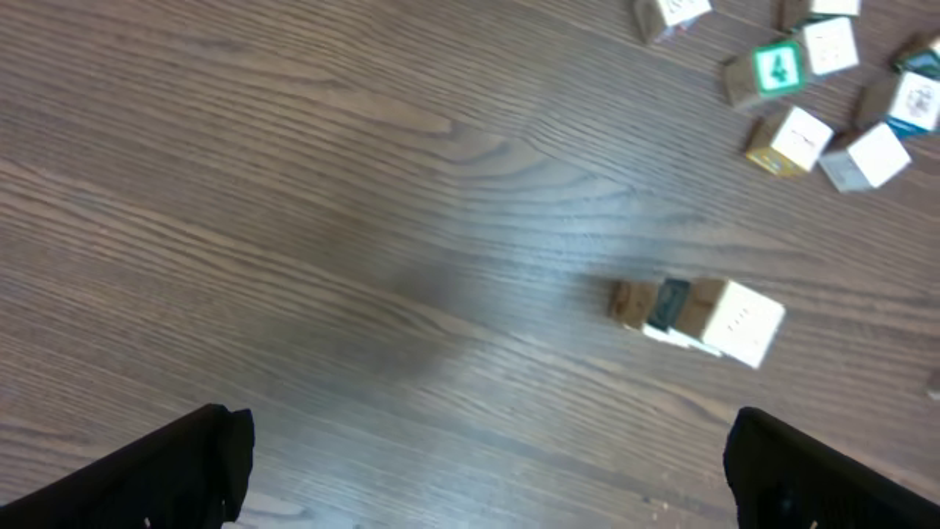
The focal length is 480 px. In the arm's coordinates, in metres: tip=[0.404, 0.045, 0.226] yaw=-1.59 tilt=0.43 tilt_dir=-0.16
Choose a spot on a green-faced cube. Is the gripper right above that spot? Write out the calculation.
Green-faced cube: pixel (765, 74)
Where the gripper would land: (450, 305)
Error right in the picture ≈ 0.199 m
Error up in the picture ≈ 0.150 m
Picture right, in the arm's axes = (cos(yaw), sin(yaw)) = (cos(-1.59), sin(-1.59)) = (-0.019, -1.000)
Picture up, in the arm's axes = (-sin(yaw), cos(yaw)) = (1.000, -0.019)
Move = error right × picture right + error up × picture up = 0.199 × (-0.019, -1.000) + 0.150 × (1.000, -0.019) = (0.146, -0.202) m
Target = tip + move = (0.404, 0.045) + (0.146, -0.202) = (0.550, -0.157) m
Length of the move = √(0.146² + (-0.202)²) = 0.249 m
Lined up (within 0.02 m)? 0.249 ≥ 0.02, so no
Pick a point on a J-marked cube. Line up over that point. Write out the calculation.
J-marked cube: pixel (790, 138)
Where the gripper would land: (450, 305)
Error right in the picture ≈ 0.217 m
Error up in the picture ≈ 0.110 m
Picture right, in the arm's axes = (cos(yaw), sin(yaw)) = (cos(-1.59), sin(-1.59)) = (-0.019, -1.000)
Picture up, in the arm's axes = (-sin(yaw), cos(yaw)) = (1.000, -0.019)
Move = error right × picture right + error up × picture up = 0.217 × (-0.019, -1.000) + 0.110 × (1.000, -0.019) = (0.106, -0.219) m
Target = tip + move = (0.404, 0.045) + (0.106, -0.219) = (0.510, -0.174) m
Length of the move = √(0.106² + (-0.219)²) = 0.243 m
Lined up before the move (within 0.02 m)? 0.243 ≥ 0.02, so no
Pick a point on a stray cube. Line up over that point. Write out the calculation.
Stray cube: pixel (902, 97)
Where the gripper would land: (450, 305)
Error right in the picture ≈ 0.290 m
Error up in the picture ≈ 0.138 m
Picture right, in the arm's axes = (cos(yaw), sin(yaw)) = (cos(-1.59), sin(-1.59)) = (-0.019, -1.000)
Picture up, in the arm's axes = (-sin(yaw), cos(yaw)) = (1.000, -0.019)
Move = error right × picture right + error up × picture up = 0.290 × (-0.019, -1.000) + 0.138 × (1.000, -0.019) = (0.132, -0.293) m
Target = tip + move = (0.404, 0.045) + (0.132, -0.293) = (0.536, -0.248) m
Length of the move = √(0.132² + (-0.293)²) = 0.321 m
Lined up before the move (within 0.02 m)? 0.321 ≥ 0.02, so no
